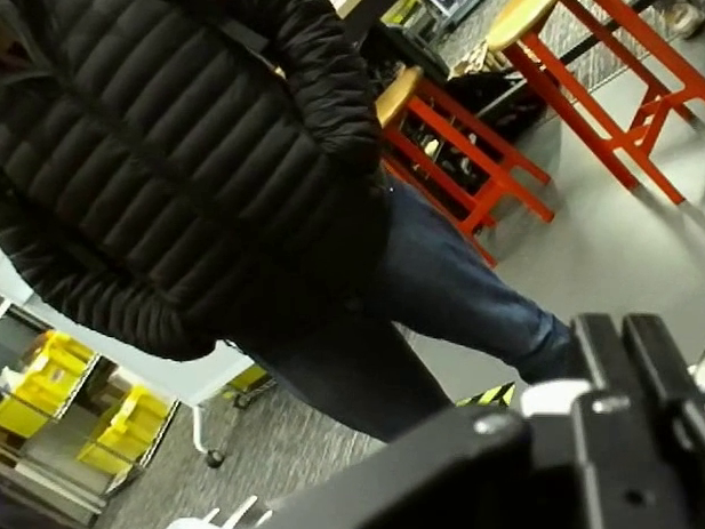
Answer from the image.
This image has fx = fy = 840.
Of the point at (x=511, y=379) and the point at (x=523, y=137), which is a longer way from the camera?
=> point at (x=523, y=137)
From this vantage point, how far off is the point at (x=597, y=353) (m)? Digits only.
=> 0.14
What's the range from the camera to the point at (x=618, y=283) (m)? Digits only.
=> 2.36
